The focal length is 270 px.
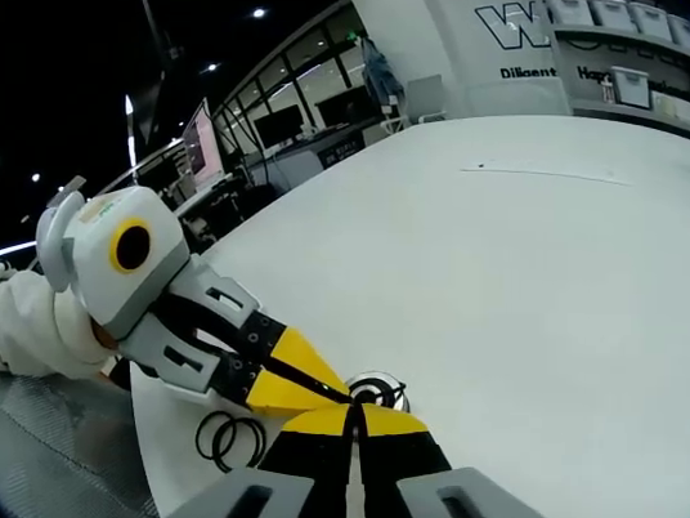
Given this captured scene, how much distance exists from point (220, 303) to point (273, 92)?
505.7 centimetres

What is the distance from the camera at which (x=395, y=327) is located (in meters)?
0.193

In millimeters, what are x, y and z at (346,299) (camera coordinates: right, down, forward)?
(2, 36, 243)

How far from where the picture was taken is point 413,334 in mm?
181

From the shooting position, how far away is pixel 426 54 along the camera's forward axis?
1.742 metres

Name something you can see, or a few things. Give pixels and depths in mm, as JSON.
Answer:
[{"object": "wheel", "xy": [377, 389], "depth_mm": 135}]

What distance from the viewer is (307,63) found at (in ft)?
11.091

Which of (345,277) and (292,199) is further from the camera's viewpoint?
(292,199)

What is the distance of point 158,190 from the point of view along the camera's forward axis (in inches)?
116.77

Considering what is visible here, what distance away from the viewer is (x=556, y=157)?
13.17 inches

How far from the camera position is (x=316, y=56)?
3.213 metres

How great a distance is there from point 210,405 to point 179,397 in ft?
0.175

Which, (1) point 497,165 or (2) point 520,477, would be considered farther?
(1) point 497,165

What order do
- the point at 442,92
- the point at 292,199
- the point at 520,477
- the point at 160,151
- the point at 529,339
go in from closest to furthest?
the point at 520,477 < the point at 529,339 < the point at 292,199 < the point at 442,92 < the point at 160,151

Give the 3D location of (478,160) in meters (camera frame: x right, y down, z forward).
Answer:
(0.236, -0.179, 0.424)

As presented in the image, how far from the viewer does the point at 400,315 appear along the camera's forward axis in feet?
0.662

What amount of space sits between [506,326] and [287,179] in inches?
99.60

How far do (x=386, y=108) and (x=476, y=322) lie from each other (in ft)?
8.167
